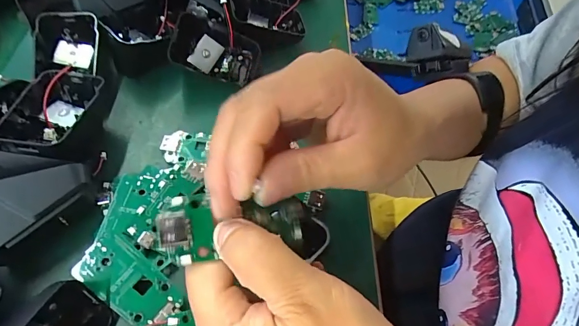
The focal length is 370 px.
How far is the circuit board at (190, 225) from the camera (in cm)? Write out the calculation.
Opposite edges: (185, 196), (185, 265)
Physical size ≈ 2.9 cm
Size in the image = 265 − 196 = 69 px
Distance from the camera = focal length × physical size ÷ size in the image = 370 × 2.9 ÷ 69 = 15.6 cm
